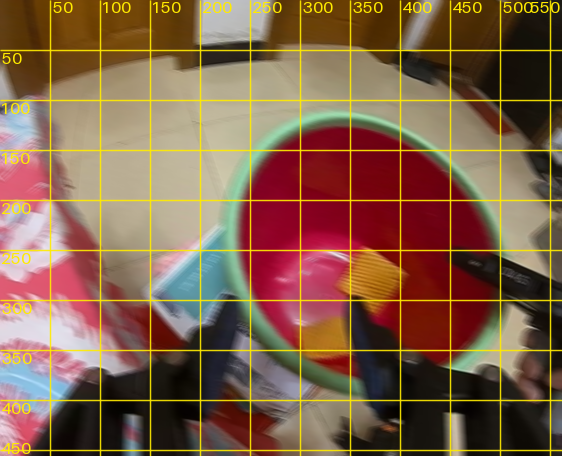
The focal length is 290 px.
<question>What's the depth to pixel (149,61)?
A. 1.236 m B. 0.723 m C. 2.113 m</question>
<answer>A.</answer>
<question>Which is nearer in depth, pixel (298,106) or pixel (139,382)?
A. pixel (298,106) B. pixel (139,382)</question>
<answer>B.</answer>
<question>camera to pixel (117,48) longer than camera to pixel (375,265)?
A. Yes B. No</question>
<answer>A.</answer>
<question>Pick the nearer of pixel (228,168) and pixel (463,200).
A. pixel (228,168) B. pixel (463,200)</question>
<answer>B.</answer>
